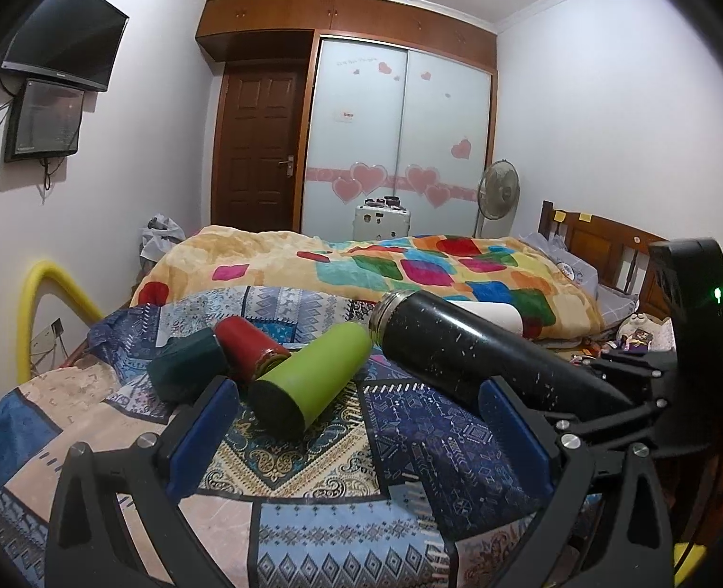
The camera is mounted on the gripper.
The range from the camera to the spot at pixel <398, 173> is 210.1 cm.
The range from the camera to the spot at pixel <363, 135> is 196.1 cm.
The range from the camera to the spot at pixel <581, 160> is 116.7 cm.
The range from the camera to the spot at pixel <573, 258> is 112.9 cm.
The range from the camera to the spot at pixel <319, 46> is 160.2 cm.
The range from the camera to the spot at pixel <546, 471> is 5.8 cm.
